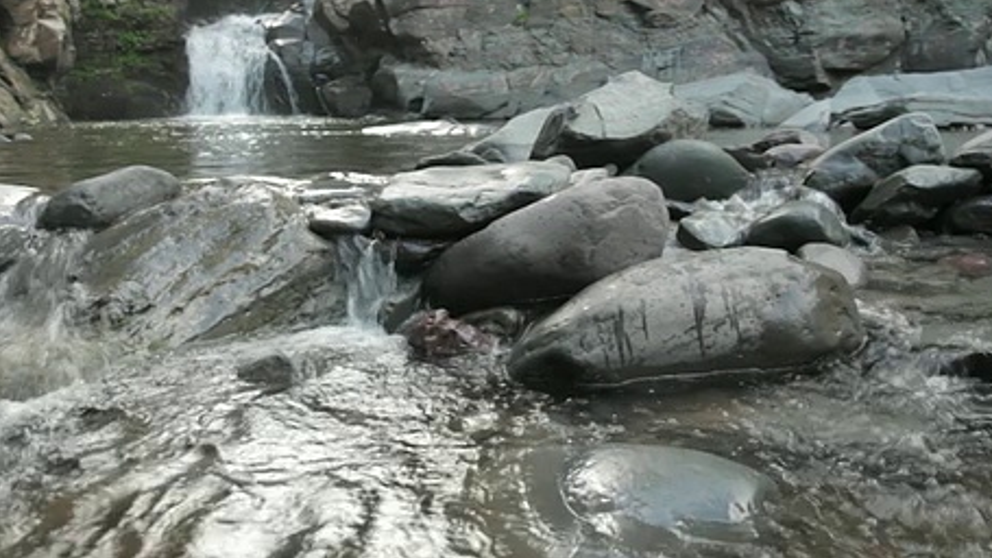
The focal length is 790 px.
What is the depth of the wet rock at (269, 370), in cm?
276.4
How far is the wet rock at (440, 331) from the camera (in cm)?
307.2
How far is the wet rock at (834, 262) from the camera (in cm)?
368.8
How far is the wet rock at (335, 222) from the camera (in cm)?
373.8
